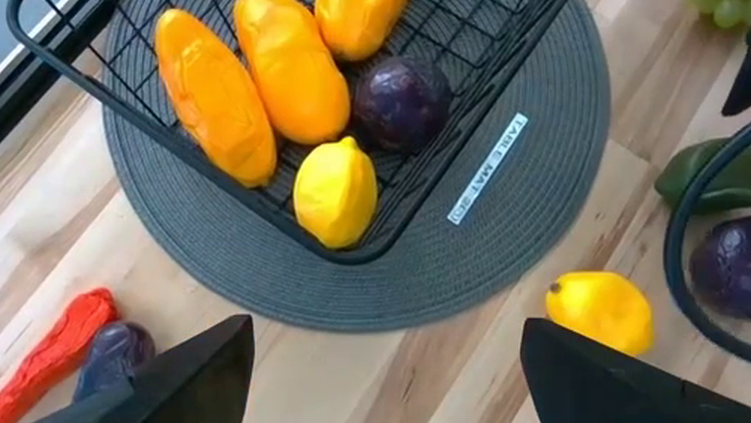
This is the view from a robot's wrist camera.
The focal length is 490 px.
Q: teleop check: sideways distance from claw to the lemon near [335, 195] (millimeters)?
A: 23 mm left.
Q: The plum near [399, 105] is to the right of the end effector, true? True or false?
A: true
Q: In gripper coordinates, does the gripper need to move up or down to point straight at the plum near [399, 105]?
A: To aim directly at the plum near [399, 105], the end effector must shift, in its own frame, up.
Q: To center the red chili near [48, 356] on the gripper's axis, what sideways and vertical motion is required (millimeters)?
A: Go 200 mm left and 105 mm down.
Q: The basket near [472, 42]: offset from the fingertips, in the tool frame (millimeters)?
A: Go 78 mm right, 82 mm up and 302 mm forward.
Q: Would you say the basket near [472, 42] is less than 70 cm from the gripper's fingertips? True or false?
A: true
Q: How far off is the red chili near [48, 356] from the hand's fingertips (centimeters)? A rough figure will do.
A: The gap is 28 cm.
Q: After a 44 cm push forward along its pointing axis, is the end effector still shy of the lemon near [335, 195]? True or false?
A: false
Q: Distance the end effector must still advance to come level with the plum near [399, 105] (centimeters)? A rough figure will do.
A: That'd be 21 cm.
